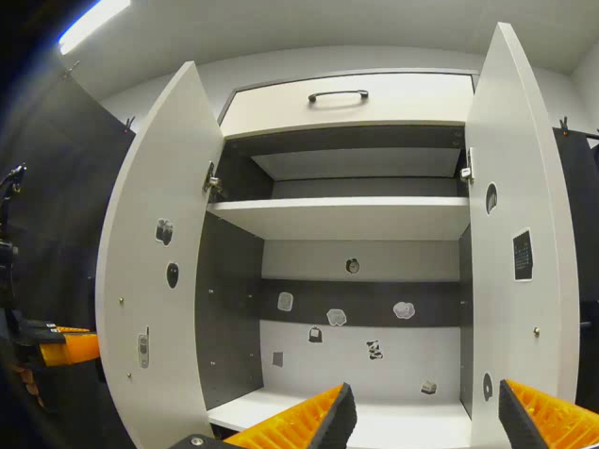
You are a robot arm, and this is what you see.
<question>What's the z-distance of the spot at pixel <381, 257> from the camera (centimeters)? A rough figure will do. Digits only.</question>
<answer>24</answer>
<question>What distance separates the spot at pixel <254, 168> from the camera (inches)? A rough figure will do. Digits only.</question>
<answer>10</answer>
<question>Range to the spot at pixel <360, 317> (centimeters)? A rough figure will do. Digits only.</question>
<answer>23</answer>
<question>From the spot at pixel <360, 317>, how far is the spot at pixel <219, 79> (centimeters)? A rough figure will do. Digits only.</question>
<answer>68</answer>
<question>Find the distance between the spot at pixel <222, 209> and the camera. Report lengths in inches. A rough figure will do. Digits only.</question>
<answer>8</answer>
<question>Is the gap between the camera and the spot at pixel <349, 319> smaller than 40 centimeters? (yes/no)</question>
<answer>Yes</answer>
